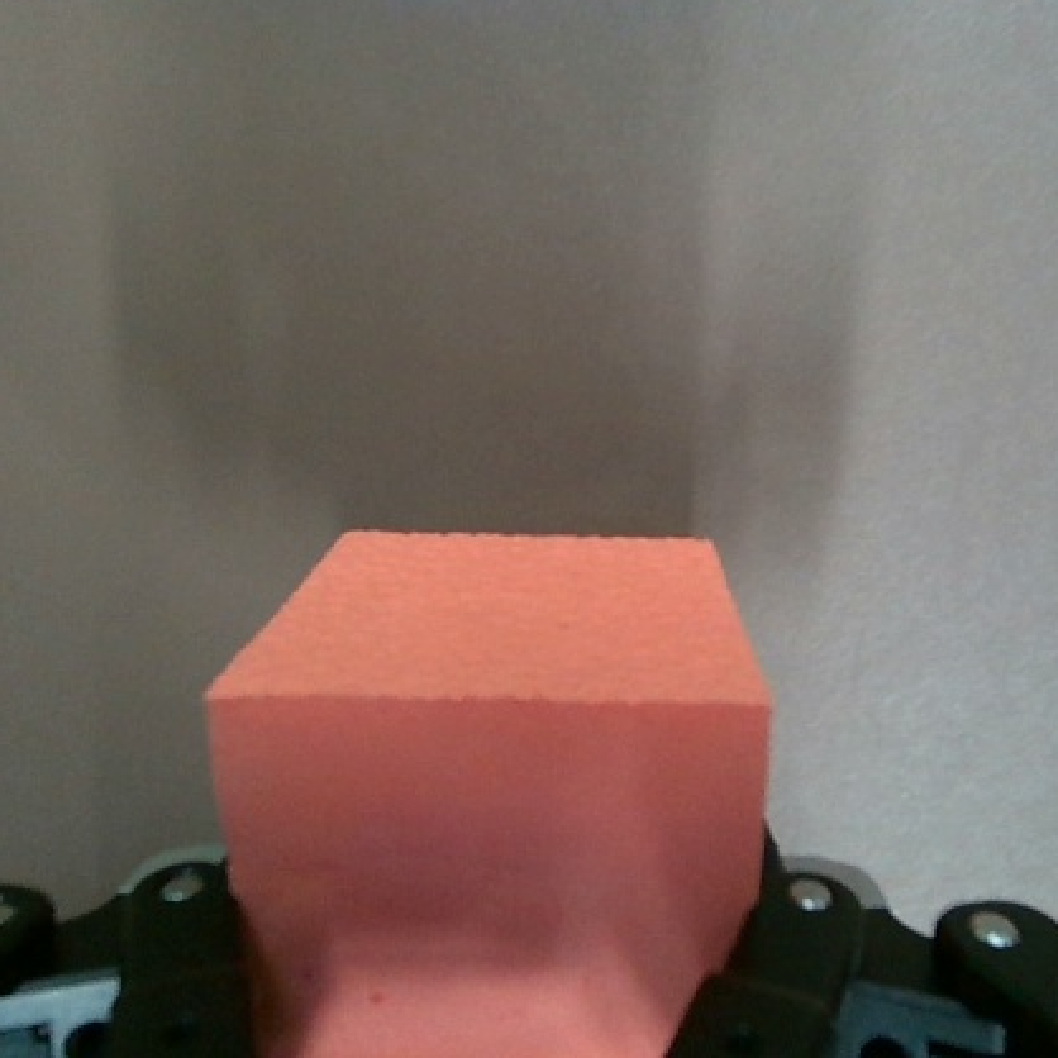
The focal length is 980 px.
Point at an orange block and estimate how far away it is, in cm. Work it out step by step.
Position in the image: (489, 742)
Edge pixels: (218, 794), (763, 794)
Span in the image = 763 - 218 = 545 px
True span: about 6.0 cm
Depth = focal length * true span / span in the image = 980 * 6.0 / 545 = 10.8 cm
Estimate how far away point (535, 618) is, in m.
0.12
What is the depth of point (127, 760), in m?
0.22
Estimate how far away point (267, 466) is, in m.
0.20
